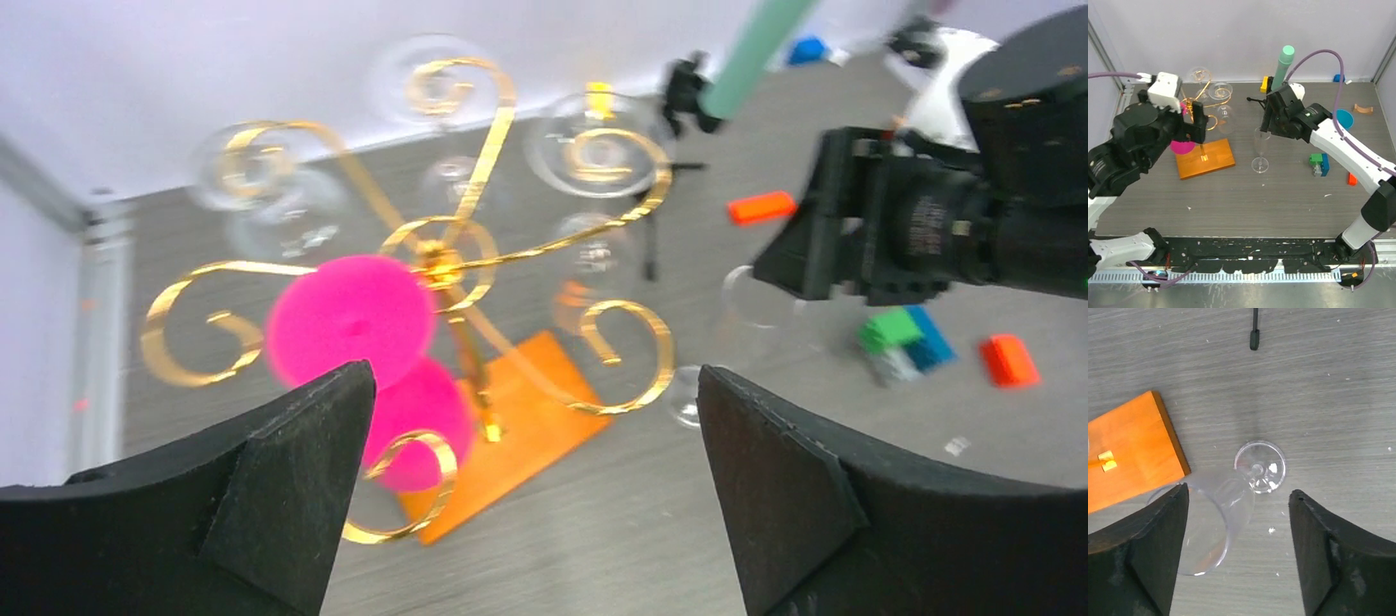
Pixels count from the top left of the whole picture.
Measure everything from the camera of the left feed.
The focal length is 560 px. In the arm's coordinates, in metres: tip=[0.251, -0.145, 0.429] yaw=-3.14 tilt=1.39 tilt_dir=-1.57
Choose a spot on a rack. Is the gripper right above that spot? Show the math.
Rack: pixel (441, 263)
Going straight down, the gripper lands at: (526, 551)
Offset right in the picture ≈ -0.044 m
Offset up in the picture ≈ 0.097 m
Picture right, in the arm's axes = (cos(yaw), sin(yaw)) = (cos(-3.14), sin(-3.14)) = (-1.000, -0.002)
Picture up, in the arm's axes = (-sin(yaw), cos(yaw)) = (0.002, -1.000)
Move = offset right × picture right + offset up × picture up = -0.044 × (-1.000, -0.002) + 0.097 × (0.002, -1.000) = (0.044, -0.097) m
Goal = tip + move = (0.251, -0.145) + (0.044, -0.097) = (0.295, -0.242) m
Length of the move = √(0.044² + (-0.097)²) = 0.107 m
Lined up (within 0.02 m)? 0.107 ≥ 0.02, so no
